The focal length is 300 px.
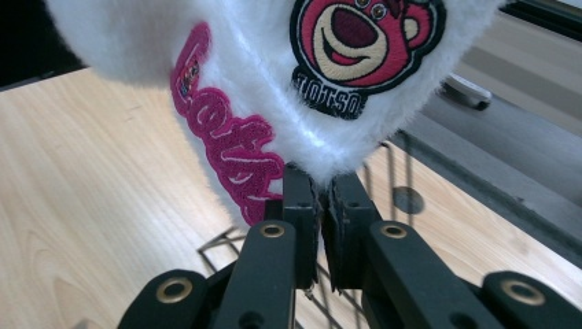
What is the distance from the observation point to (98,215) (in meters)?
0.35

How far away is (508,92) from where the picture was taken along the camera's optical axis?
3.770 ft

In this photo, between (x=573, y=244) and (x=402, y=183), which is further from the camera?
(x=573, y=244)

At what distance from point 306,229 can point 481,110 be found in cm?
192.3

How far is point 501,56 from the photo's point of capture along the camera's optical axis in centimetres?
110.8

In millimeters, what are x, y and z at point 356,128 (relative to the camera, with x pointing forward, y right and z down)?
(96, 21, -12)

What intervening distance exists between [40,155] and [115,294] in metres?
0.23

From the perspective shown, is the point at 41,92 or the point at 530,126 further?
the point at 530,126

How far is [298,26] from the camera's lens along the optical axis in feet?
0.29

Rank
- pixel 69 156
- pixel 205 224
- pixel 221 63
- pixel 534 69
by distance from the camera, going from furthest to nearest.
pixel 534 69
pixel 69 156
pixel 205 224
pixel 221 63

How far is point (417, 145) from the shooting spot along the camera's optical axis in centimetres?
140.5

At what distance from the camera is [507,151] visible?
4.759ft

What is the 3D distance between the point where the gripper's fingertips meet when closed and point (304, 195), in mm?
27

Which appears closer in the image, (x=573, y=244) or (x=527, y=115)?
(x=573, y=244)

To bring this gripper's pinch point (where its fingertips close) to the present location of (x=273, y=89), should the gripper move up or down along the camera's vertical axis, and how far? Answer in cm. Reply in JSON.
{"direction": "up", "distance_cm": 3.0}

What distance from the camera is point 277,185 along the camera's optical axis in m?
0.11

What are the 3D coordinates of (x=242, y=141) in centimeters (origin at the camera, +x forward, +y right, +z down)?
(11.2, -1.8, -0.8)

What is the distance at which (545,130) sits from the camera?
1.60m

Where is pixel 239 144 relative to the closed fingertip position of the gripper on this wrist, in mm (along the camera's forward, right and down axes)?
(0, -28, -14)

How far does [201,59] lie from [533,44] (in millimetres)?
1322

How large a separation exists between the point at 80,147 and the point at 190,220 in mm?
201

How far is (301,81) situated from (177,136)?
0.40m

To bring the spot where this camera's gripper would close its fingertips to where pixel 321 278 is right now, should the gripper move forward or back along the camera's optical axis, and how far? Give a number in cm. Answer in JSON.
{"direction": "forward", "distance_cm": 22.4}

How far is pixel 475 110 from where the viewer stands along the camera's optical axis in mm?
1647

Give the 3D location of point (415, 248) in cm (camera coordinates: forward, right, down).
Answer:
(6.4, 2.7, 1.8)

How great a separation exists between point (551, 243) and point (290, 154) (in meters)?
1.46

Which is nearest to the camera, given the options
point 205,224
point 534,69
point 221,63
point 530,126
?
point 221,63
